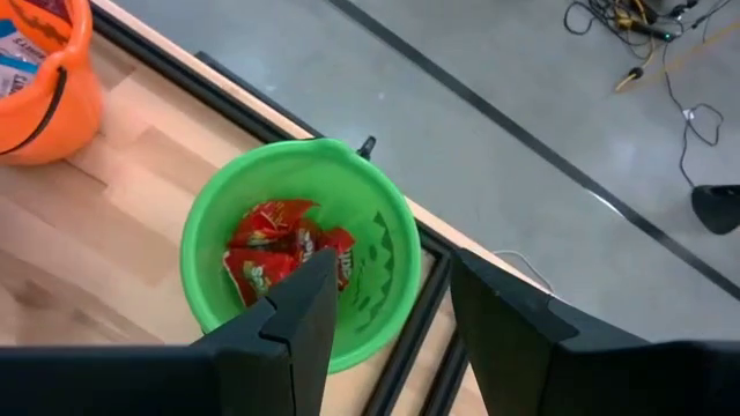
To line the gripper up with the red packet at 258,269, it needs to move 10.3 centimetres left.
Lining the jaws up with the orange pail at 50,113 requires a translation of 23.4 centimetres left and 2.3 centimetres up.
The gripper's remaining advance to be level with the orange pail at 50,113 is 17.2 centimetres.
